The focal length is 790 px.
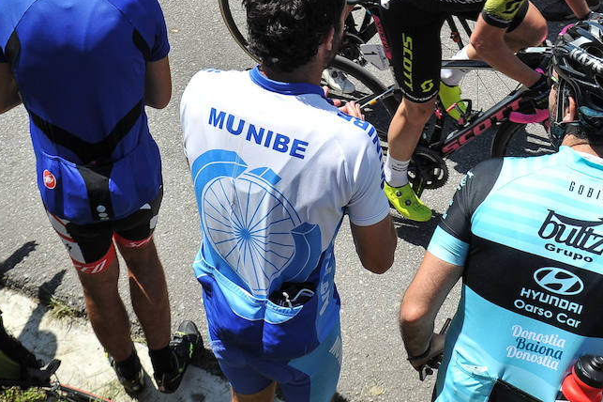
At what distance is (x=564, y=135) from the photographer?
210 cm

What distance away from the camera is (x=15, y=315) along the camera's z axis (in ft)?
13.7

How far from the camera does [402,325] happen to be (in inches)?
89.5

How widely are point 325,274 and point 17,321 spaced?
223cm

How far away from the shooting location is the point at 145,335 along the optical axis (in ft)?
11.6

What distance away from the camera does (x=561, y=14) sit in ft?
18.2

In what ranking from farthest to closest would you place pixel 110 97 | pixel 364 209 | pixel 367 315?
pixel 367 315 > pixel 110 97 > pixel 364 209

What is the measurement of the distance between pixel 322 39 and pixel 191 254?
7.40 feet

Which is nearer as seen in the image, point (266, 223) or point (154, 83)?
point (266, 223)

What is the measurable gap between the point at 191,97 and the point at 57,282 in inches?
87.6

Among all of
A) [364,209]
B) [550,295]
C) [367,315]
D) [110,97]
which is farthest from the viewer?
[367,315]

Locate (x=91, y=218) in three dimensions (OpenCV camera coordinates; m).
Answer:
(-0.78, 0.06, 3.07)

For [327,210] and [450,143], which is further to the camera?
[450,143]

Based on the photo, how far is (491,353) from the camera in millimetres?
2083

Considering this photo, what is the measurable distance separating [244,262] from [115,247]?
1166 millimetres

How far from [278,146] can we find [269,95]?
0.16 meters

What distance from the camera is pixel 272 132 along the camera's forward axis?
220cm

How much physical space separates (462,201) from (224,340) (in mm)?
943

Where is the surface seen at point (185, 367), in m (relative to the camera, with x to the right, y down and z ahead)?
(-0.51, 0.74, 3.72)

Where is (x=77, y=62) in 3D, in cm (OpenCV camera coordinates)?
(-78, -49, 280)

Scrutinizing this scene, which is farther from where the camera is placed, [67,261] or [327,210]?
[67,261]

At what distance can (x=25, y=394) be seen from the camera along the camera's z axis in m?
3.68

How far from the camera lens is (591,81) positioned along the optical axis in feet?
6.42
